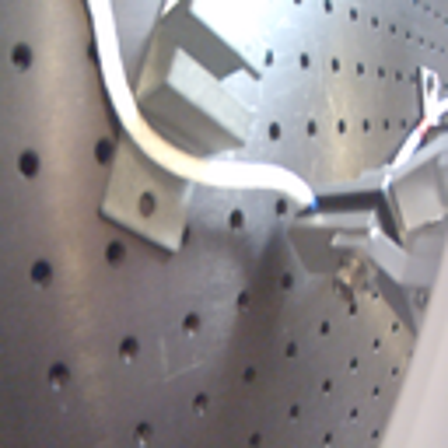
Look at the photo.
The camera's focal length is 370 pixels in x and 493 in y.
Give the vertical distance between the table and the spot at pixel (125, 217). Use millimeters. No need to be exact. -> Its height is 0 mm.
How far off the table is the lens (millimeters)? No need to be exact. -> The camera is at 102 mm.
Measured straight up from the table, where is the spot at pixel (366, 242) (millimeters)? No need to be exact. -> Its height is 46 mm.
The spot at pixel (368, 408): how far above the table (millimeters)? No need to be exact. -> Its height is 0 mm.
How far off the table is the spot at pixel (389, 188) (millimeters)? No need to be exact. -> It's 46 mm up.
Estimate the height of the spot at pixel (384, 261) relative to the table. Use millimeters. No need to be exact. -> It's 53 mm up.
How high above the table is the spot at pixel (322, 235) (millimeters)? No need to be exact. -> It's 27 mm up.
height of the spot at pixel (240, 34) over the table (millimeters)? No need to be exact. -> Its height is 26 mm.
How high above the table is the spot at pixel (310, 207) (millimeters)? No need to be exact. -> It's 19 mm up.
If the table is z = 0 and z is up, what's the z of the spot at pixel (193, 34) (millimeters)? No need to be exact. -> Its height is 19 mm.
